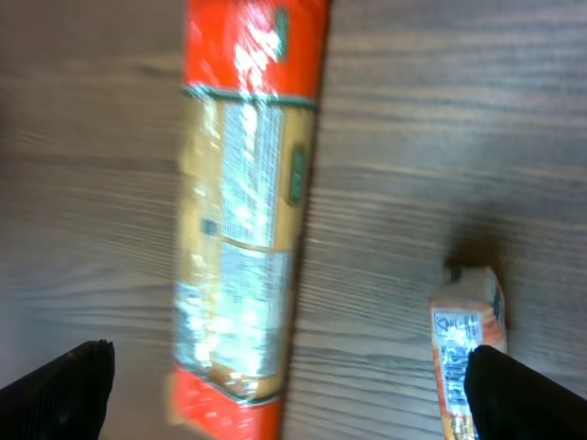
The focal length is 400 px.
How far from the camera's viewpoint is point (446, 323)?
0.524 feet

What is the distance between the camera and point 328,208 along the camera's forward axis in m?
0.23

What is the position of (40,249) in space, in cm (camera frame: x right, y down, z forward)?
(-24.0, 2.8, 37.3)

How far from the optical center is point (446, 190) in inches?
7.87

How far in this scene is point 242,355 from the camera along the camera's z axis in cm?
24.0

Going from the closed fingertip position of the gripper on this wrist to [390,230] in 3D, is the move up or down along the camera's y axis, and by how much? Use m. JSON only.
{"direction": "up", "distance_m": 0.029}

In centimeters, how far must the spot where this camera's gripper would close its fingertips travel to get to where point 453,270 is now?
13.3

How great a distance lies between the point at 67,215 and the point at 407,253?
0.956 ft

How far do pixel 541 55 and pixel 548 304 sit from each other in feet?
0.38

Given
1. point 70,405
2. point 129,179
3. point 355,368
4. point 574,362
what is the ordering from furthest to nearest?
point 129,179 → point 355,368 → point 574,362 → point 70,405

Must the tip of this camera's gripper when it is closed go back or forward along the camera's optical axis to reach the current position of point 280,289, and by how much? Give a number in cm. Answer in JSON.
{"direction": "forward", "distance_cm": 13.4}

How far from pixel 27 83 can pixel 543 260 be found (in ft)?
1.33

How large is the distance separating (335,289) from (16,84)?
33.4cm

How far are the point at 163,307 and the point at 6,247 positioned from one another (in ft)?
0.71

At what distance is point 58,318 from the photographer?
1.246 feet

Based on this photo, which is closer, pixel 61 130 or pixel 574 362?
pixel 574 362

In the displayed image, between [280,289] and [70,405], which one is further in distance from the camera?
[280,289]

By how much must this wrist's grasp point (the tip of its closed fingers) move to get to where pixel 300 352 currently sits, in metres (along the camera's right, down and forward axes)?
(0.005, 0.051, 0.162)

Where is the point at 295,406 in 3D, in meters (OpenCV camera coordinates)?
(0.001, 0.126, 0.267)

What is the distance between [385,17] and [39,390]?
8.12 inches

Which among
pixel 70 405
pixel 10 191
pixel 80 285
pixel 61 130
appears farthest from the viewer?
pixel 10 191

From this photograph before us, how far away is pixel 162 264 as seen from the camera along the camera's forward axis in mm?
302

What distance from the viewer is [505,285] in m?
0.20

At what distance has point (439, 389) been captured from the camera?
167mm

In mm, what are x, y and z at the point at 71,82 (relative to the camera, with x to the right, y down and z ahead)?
(-178, -110, 314)

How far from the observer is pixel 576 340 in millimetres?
185

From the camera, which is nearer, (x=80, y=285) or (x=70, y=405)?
(x=70, y=405)
